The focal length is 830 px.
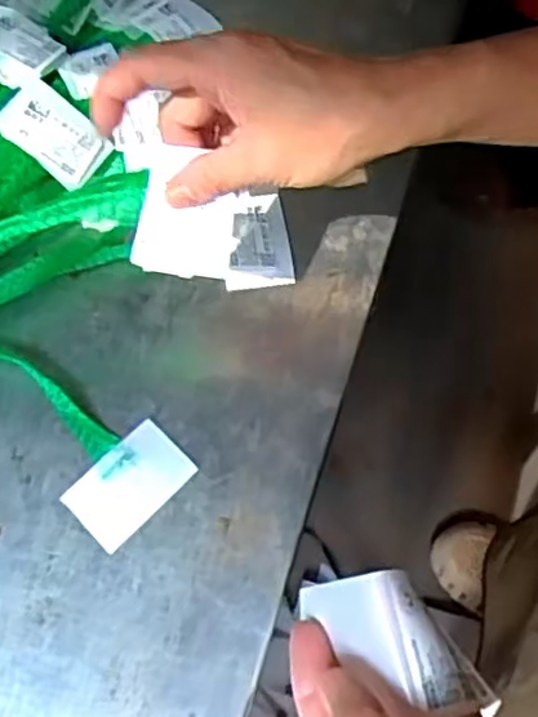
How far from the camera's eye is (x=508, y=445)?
1.28 meters

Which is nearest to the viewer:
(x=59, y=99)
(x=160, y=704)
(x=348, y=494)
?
(x=160, y=704)

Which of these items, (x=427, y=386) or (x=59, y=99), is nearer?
(x=59, y=99)

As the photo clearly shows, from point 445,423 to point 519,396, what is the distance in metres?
0.12

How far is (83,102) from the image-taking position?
1.619 ft

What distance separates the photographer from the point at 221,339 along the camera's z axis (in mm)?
477

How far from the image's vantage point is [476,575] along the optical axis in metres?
1.15

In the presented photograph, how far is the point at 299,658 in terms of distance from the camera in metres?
0.31

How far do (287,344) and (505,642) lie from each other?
292 mm

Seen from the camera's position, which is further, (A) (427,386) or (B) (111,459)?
(A) (427,386)

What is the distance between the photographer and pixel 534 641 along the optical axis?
1.674 ft

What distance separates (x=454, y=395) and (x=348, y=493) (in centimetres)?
22.3

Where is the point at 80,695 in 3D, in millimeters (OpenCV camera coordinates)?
(-89, 159, 411)

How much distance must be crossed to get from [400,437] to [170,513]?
864 millimetres

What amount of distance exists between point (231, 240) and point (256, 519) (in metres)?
0.16

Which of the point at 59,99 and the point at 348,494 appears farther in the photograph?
the point at 348,494

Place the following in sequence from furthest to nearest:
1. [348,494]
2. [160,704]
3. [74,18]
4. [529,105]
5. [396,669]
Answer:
1. [348,494]
2. [74,18]
3. [160,704]
4. [529,105]
5. [396,669]

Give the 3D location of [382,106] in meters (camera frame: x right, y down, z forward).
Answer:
(0.046, -0.101, 0.326)

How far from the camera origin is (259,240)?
0.49 m

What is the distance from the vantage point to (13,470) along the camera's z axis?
0.45m

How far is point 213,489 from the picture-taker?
44.5 centimetres

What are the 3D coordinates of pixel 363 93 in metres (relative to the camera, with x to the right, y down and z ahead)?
(0.038, -0.107, 0.328)

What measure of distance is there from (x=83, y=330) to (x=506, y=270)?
3.279 ft
